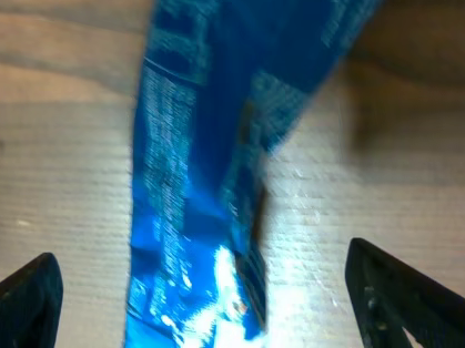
Q: You're looking through the wrist camera. How would you move to aim straight at the blue packet at pixel (x=264, y=10)? Reply in plain English.
A: In the plane normal to the approach direction, the tool must move to align with the blue packet at pixel (x=264, y=10) by 16 millimetres to the right and 65 millimetres up.
Q: How far must the jaws travel forward to reach the level of the blue packet at pixel (x=264, y=10)? Reply in plain English.
A: The gripper's remaining advance to be level with the blue packet at pixel (x=264, y=10) is 15 millimetres.
